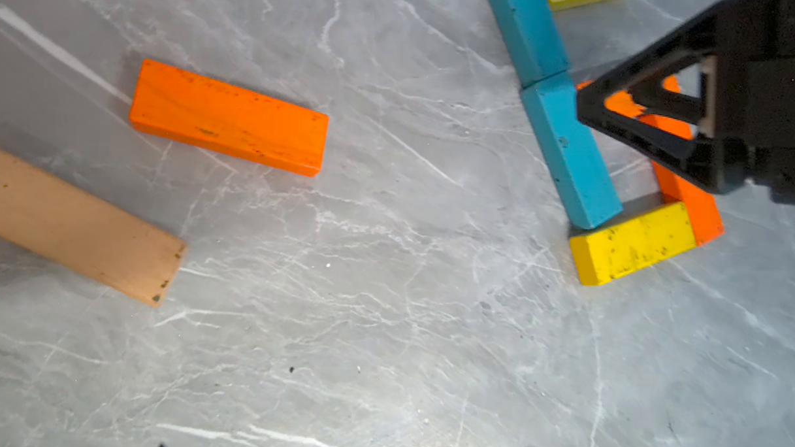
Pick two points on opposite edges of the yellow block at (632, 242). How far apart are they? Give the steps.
True size: about 3.0 cm
Endpoints: (625, 221), (641, 268)
Size in pixels = sqrt((641 - 625)^2 + (268 - 221)^2) = 50 px
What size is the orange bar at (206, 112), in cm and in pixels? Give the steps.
True size: about 8.8 cm
Endpoints: (135, 93), (325, 144)
Size in pixels = sqrt((325 - 135)^2 + (144 - 93)^2) = 197 px
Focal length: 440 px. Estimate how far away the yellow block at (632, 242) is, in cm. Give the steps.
Depth = focal length * true size / size in pixels = 440 * 3.0 / 50 = 26.4 cm
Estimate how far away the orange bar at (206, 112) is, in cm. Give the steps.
Depth = focal length * true size / size in pixels = 440 * 8.8 / 197 = 19.7 cm
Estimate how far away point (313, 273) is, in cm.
22.5
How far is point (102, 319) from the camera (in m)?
0.19
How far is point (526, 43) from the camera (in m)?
0.27
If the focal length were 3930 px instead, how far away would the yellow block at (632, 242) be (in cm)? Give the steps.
Depth = focal length * true size / size in pixels = 3930 * 3.0 / 50 = 235.8 cm
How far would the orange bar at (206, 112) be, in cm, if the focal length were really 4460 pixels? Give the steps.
Depth = focal length * true size / size in pixels = 4460 * 8.8 / 197 = 199.2 cm
